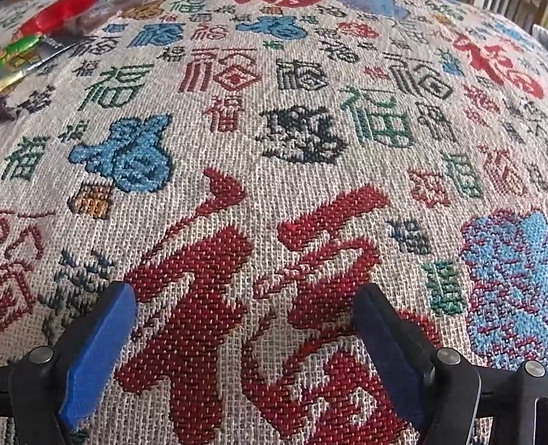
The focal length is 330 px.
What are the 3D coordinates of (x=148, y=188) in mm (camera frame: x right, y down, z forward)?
(-58, -15, 145)

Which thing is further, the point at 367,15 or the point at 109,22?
the point at 367,15

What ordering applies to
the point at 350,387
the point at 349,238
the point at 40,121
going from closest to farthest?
the point at 350,387 → the point at 349,238 → the point at 40,121

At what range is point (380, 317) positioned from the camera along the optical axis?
9.3 cm

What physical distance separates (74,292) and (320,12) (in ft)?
1.045

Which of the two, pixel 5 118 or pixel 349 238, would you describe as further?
pixel 5 118

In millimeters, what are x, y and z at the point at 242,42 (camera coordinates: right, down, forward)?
(-22, -138, 229)

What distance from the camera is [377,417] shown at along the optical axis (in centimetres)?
9.8

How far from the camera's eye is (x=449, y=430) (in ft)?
0.164

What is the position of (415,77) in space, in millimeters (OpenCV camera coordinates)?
(111, -108, 222)

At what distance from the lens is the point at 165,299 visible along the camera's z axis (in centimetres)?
11.7

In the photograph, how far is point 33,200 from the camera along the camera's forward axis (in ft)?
0.444

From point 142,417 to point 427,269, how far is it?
124mm

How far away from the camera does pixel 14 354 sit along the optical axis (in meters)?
0.093

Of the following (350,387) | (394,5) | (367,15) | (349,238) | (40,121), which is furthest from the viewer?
(394,5)

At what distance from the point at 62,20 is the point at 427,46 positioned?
1.179 ft

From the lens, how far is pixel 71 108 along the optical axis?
0.582 feet

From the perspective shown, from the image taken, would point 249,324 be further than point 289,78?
No

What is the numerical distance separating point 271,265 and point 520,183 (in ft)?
0.550

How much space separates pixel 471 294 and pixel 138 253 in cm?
14.2

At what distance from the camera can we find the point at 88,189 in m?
0.143

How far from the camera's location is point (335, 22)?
10.69 inches

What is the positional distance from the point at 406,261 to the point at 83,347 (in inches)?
4.81
